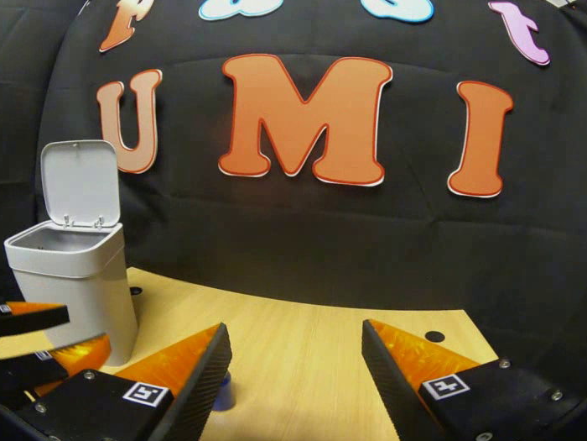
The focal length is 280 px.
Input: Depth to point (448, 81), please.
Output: 41.4 centimeters
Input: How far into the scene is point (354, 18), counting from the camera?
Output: 40.4 centimeters
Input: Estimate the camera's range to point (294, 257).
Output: 61.0 centimeters
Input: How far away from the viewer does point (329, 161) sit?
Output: 51.3 centimeters
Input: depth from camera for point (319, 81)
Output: 46.3 centimeters
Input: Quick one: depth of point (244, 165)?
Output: 54.7 centimeters
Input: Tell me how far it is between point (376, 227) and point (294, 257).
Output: 20.0 centimeters
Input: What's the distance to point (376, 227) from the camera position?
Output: 54.9 centimeters
